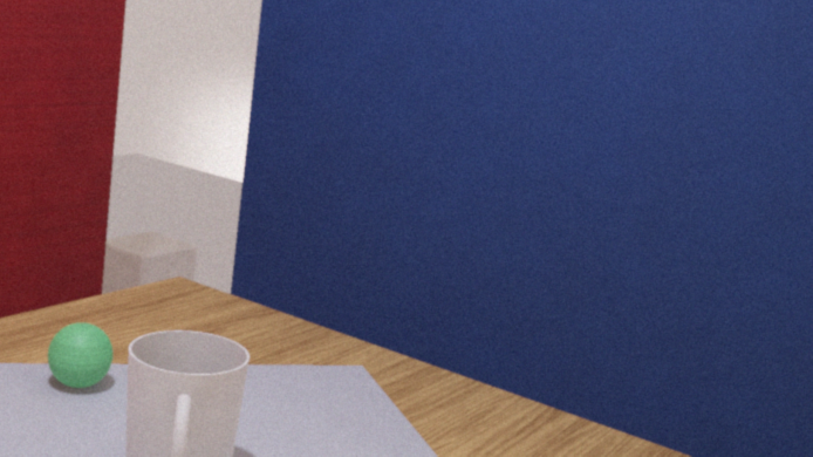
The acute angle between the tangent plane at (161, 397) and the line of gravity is 3 degrees.
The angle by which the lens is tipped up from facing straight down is 77 degrees.
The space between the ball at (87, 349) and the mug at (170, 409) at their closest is 4.5 in.
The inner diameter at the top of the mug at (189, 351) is 3.4 in.
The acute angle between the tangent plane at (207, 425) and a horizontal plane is 87 degrees.
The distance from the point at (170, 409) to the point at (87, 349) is 7.7 in.
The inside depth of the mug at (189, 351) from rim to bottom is 3.8 in.
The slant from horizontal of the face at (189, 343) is 88 degrees.
